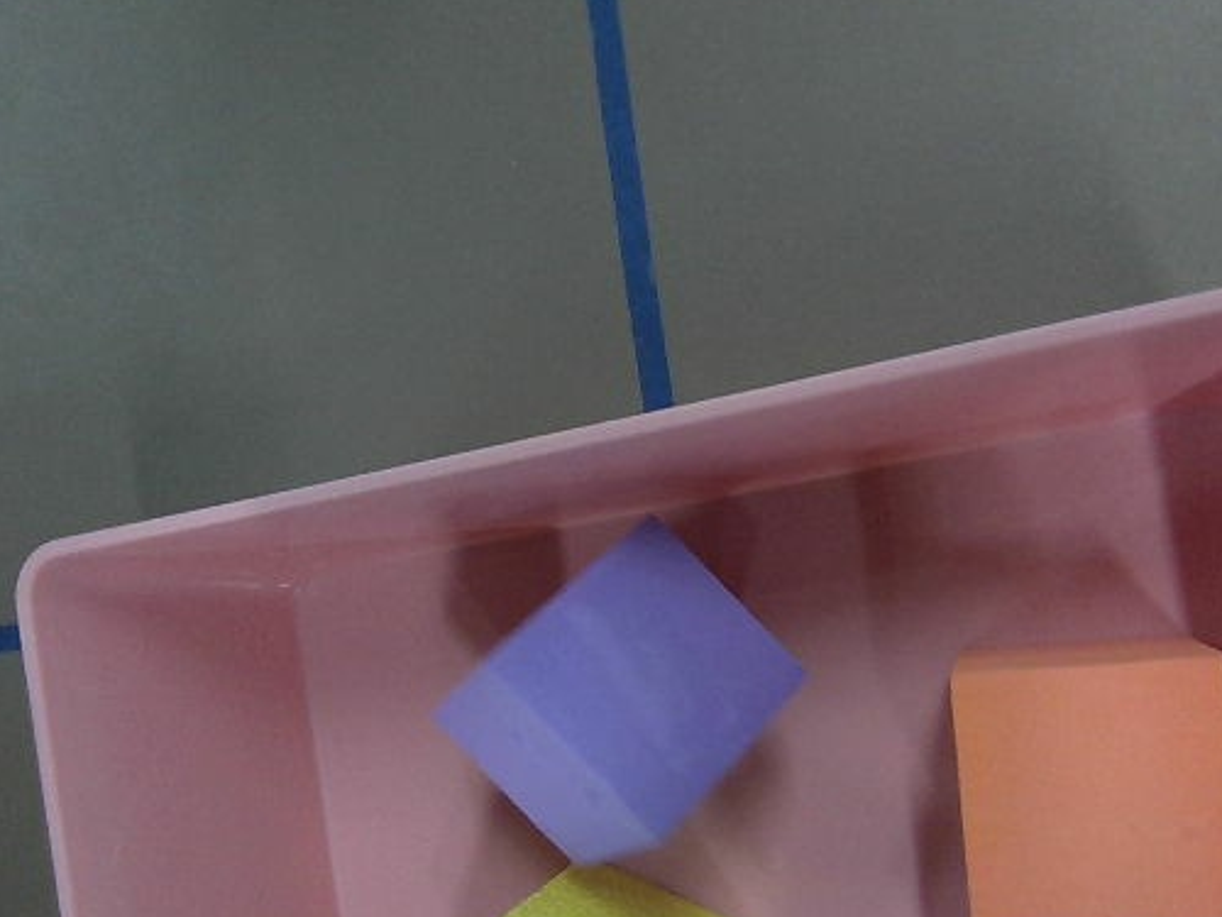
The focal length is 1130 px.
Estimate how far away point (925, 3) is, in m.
0.329
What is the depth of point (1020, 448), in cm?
32.0
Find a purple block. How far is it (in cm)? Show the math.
Pixel: (617, 705)
Edge pixels: (519, 803), (732, 595)
Size in pixels = √((732 - 519)² + (803 - 595)²) = 298 px
Actual size ≈ 7.9 cm
Distance = focal length × actual size / size in pixels = 1130 × 7.9 / 298 = 30.0 cm
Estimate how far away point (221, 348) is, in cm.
38.7
